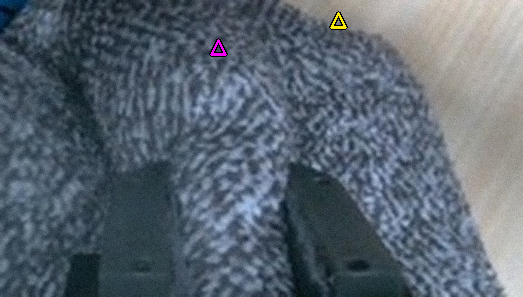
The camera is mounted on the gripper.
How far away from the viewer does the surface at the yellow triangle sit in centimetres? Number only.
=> 17
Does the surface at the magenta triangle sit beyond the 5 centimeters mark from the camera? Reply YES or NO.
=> YES.
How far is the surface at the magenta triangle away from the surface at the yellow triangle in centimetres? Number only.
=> 9
